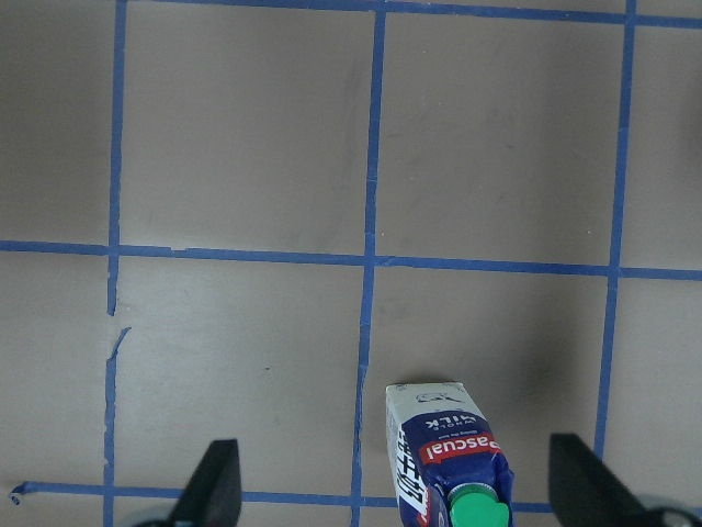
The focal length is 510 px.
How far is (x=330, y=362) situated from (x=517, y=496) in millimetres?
231

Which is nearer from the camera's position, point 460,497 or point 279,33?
point 460,497

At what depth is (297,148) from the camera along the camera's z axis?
0.48m

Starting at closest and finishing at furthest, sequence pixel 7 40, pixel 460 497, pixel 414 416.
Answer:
pixel 460 497, pixel 414 416, pixel 7 40

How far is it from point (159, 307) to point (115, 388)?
0.09m

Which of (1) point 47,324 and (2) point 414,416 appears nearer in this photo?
(2) point 414,416

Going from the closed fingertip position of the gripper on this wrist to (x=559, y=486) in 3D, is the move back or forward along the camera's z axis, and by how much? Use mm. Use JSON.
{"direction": "back", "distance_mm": 23}

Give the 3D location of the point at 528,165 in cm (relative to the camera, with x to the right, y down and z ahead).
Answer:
(16.7, -9.4, 48.7)

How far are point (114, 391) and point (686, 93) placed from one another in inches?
24.47

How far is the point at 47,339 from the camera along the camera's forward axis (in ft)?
1.62

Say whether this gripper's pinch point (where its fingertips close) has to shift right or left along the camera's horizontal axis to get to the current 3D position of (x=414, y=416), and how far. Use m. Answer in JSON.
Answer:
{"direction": "right", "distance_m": 0.035}

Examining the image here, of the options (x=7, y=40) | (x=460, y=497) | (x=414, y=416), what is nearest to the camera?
(x=460, y=497)

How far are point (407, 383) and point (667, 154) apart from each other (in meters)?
0.33

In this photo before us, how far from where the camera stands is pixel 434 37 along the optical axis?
1.568ft

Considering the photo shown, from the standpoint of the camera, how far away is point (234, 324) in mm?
495

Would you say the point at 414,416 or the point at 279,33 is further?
the point at 279,33

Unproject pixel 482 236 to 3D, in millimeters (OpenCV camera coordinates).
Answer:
(124, -26, 491)

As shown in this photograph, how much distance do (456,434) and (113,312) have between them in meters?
0.34

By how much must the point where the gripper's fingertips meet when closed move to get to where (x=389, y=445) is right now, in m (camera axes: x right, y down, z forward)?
(0.021, 0.105, 0.296)

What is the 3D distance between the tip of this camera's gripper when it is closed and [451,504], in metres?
0.18

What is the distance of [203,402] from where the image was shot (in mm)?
500

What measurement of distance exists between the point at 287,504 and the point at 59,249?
1.095 feet

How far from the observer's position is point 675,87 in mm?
483

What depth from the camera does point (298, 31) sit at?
0.48 metres

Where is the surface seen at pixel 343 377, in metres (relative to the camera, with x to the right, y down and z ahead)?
(-0.009, 0.111, 0.500)

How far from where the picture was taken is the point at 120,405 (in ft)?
1.64

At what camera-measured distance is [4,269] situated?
49.0cm
